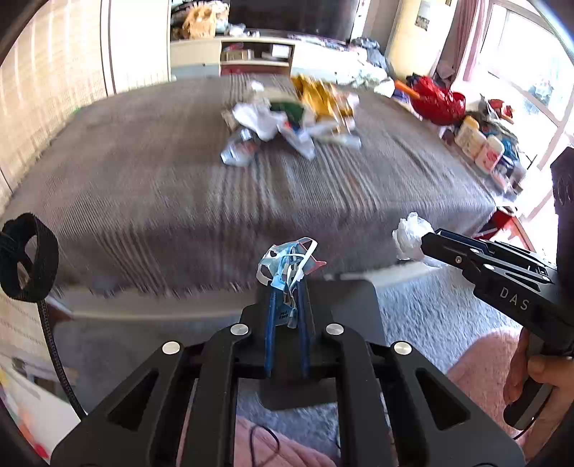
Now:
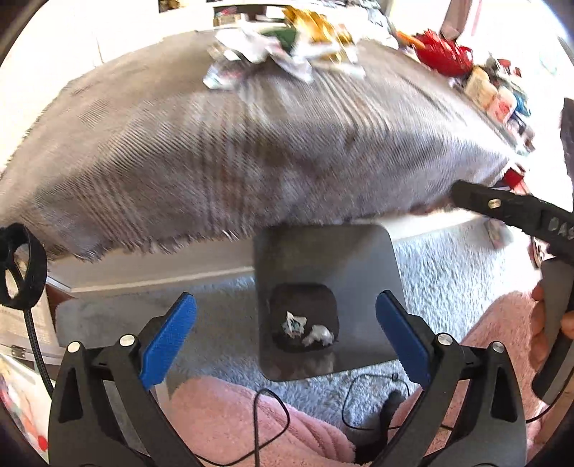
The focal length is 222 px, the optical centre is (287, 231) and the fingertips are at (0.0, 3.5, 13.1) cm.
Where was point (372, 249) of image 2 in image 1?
[358, 300]
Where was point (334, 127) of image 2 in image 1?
[330, 211]
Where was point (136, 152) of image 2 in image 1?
[164, 223]
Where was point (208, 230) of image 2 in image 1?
[218, 283]
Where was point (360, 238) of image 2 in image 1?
[347, 291]
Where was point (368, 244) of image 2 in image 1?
[354, 296]
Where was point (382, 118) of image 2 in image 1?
[372, 197]
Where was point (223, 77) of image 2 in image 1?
[237, 151]
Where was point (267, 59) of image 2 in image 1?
[276, 136]
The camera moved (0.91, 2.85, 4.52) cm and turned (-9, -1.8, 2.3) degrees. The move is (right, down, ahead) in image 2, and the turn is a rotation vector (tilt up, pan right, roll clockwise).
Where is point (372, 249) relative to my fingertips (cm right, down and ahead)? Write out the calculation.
In image 1: (358, 300)
Lens distortion: too large to triangulate
Depth by eye ≈ 28.5 cm
Right of the camera ≈ 11.5 cm
Down from the camera ≈ 2.4 cm
Offset = (right, down, depth) - fingertips = (11.5, 2.4, 28.5) - (0.0, 3.5, 13.1) = (11.5, -1.1, 15.4) cm
Between the fingers? no
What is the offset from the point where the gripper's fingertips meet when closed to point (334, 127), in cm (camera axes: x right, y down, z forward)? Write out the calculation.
In image 1: (330, 211)
Lens distortion: too large to triangulate
Depth by eye ≈ 15.9 cm
Right of the camera ≈ 3.7 cm
Down from the camera ≈ -8.2 cm
Offset = (right, down, depth) - fingertips = (3.7, -8.2, 15.9) - (0.0, 3.5, 13.1) = (3.7, -11.7, 2.8) cm
Between the fingers? no
